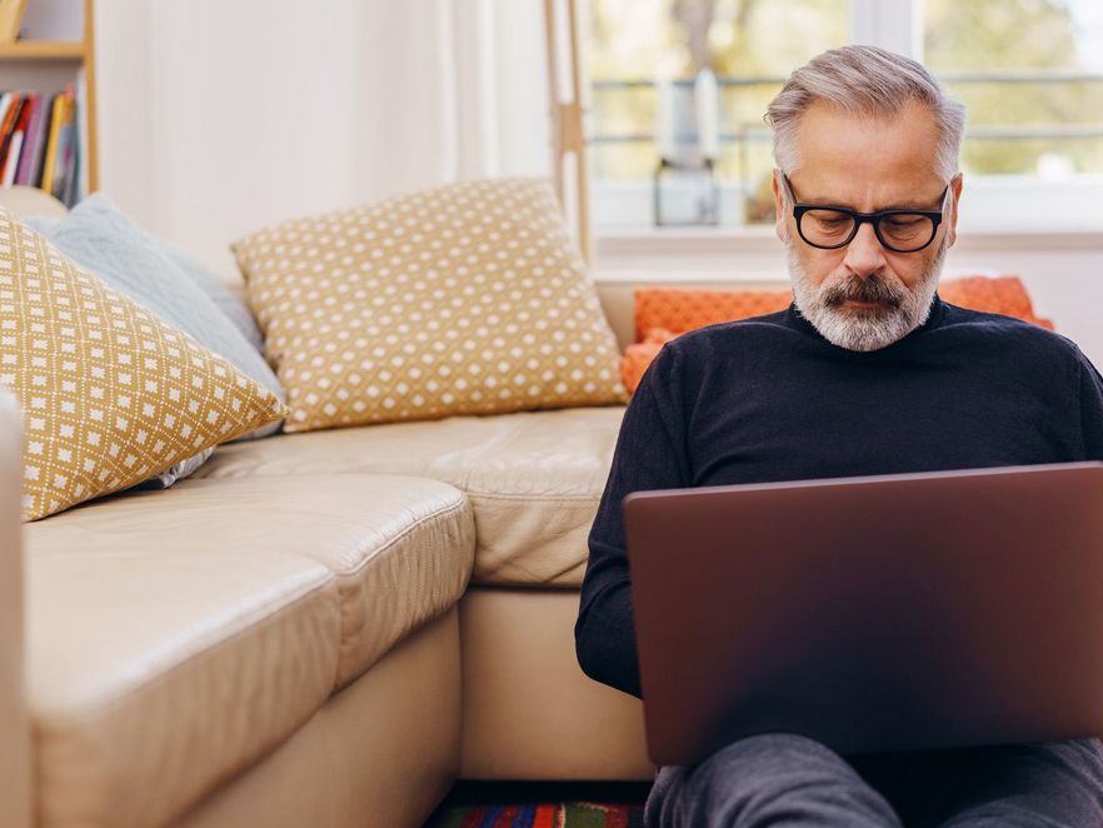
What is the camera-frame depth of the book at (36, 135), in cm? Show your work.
Edges: (42, 95), (26, 186)
True size across the line of sight ≈ 20.2 cm
Size in the image = √((42 − 26)² + (186 − 95)²) = 92 px
Focal length ≈ 1420 px
Depth = focal length × true size / size in the image = 1420 × 20.2 / 92 = 311.8 cm
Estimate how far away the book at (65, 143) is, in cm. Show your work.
Edges: (71, 95), (63, 204)
True size across the line of sight ≈ 24.1 cm
Size in the image = √((71 − 63)² + (204 − 95)²) = 109 px
Depth = focal length × true size / size in the image = 1420 × 24.1 / 109 = 314.0 cm
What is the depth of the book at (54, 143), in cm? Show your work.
Edges: (65, 93), (47, 192)
True size across the line of sight ≈ 22.3 cm
Size in the image = √((65 − 47)² + (192 − 93)²) = 101 px
Depth = focal length × true size / size in the image = 1420 × 22.3 / 101 = 313.5 cm
